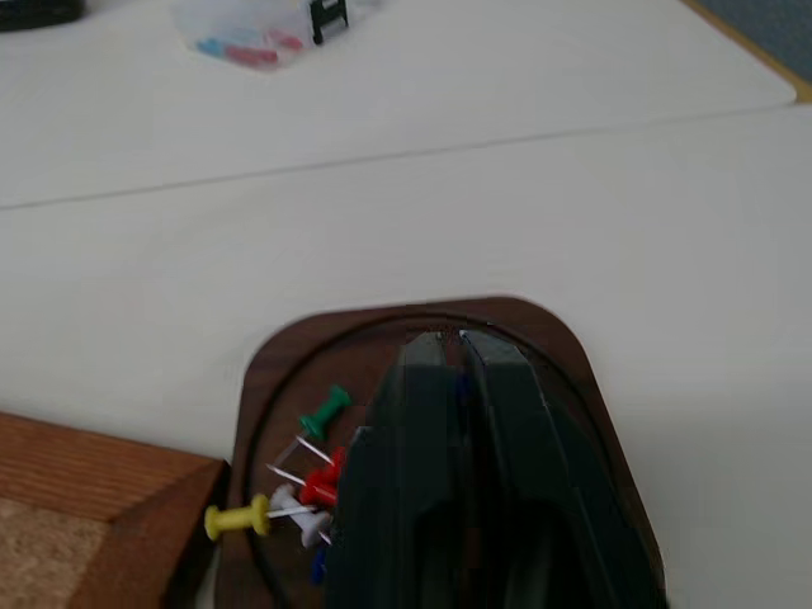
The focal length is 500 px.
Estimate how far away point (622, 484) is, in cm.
11.4
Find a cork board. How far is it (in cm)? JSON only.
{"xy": [103, 510], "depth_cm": 11.7}
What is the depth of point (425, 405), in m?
0.068
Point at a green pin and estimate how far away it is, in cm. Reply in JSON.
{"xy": [317, 421], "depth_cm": 13.1}
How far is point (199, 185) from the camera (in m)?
0.216
